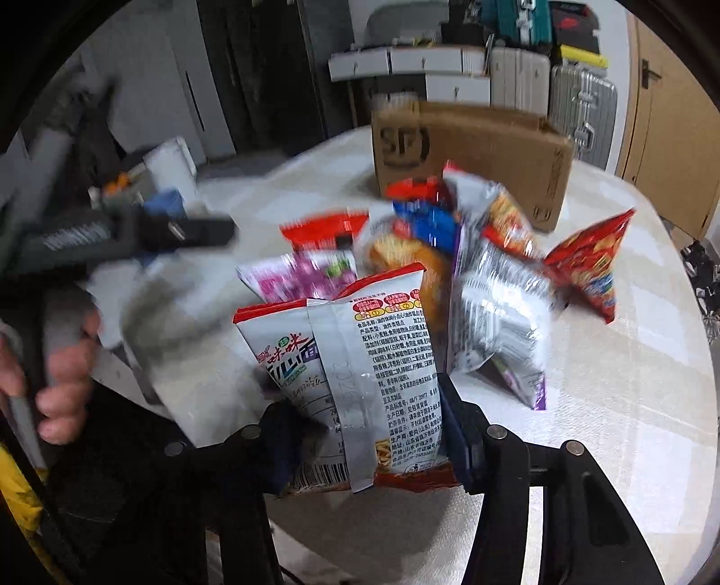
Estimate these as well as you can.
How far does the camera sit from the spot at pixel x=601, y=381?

15.5 centimeters

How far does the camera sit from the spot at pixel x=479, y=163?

22.9 centimeters

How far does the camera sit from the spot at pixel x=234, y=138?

226.0 centimeters

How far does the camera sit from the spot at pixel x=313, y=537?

12.8 centimeters

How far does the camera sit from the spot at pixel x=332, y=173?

42.5 centimeters

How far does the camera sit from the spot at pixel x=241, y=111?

194.0 centimeters

